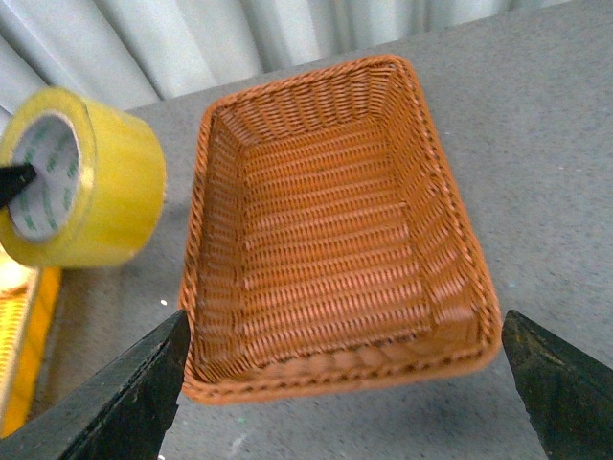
Locate the tape with one point.
(x=106, y=192)
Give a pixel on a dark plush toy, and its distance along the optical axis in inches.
Dark plush toy not visible
